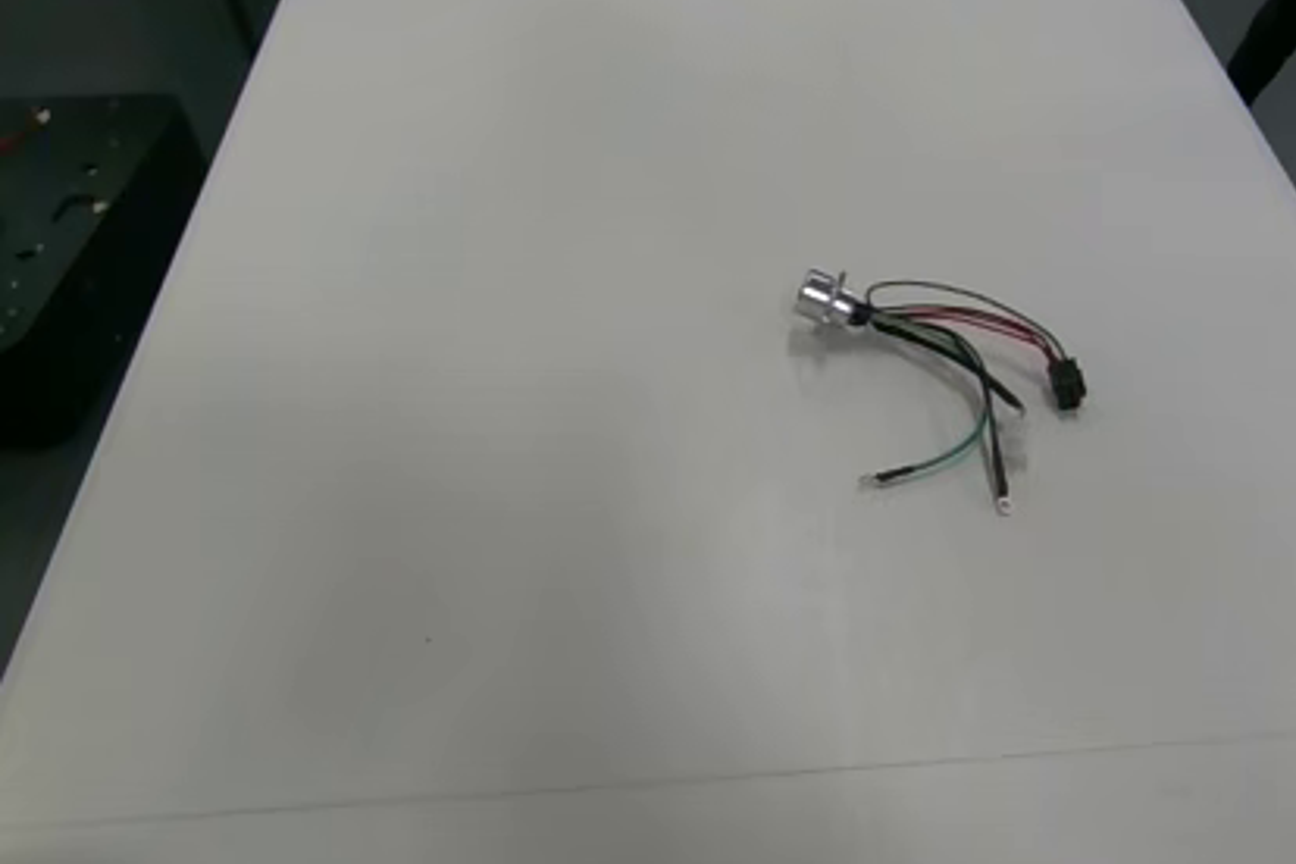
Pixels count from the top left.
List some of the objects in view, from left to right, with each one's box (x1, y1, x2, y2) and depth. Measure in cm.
black metal box: [0, 97, 203, 448], 189.1 cm
metal connector with wires: [795, 269, 1086, 513], 71.0 cm

